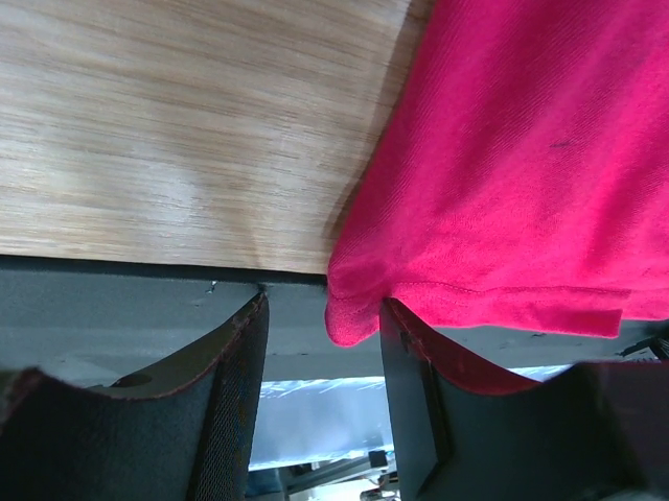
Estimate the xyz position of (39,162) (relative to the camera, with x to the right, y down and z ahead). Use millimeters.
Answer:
(-63, -19, 86)

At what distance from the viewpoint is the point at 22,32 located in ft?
0.211

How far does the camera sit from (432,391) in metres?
0.076

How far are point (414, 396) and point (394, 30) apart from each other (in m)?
0.075

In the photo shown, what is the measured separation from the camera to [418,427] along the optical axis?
0.289ft

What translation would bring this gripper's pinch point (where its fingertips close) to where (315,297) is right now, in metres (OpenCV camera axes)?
(-0.004, -0.001, 0.009)

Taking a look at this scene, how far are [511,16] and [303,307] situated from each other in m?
0.119

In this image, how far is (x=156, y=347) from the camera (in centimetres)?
16.8

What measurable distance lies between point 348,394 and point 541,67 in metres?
0.244

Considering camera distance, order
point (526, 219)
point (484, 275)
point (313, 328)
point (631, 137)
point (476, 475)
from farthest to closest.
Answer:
point (313, 328) > point (484, 275) > point (526, 219) > point (631, 137) > point (476, 475)

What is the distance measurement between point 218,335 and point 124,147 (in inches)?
1.92

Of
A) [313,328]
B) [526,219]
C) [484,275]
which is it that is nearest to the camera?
[526,219]

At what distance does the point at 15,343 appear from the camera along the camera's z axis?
0.145 meters

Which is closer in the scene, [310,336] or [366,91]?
[366,91]

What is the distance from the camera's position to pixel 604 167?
0.113m

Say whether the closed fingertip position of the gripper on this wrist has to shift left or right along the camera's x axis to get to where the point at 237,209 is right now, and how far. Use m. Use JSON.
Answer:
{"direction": "left", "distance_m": 0.023}

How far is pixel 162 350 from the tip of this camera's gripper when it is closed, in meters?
0.076

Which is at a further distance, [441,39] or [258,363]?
[258,363]

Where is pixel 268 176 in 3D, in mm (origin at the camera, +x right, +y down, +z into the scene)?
(-17, -19, 101)

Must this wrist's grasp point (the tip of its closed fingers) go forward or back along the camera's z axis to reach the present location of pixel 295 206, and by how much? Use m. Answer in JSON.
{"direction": "back", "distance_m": 0.037}

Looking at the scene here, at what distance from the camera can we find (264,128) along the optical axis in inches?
3.48

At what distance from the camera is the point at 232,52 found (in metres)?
0.073

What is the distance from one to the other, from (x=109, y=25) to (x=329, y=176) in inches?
2.19

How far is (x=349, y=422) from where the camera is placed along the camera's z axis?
0.377m

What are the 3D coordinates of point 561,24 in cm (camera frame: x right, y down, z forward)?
(4.3, -4.3, 7.6)

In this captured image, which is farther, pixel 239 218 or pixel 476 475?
pixel 239 218

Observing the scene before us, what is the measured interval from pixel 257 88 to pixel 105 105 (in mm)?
29
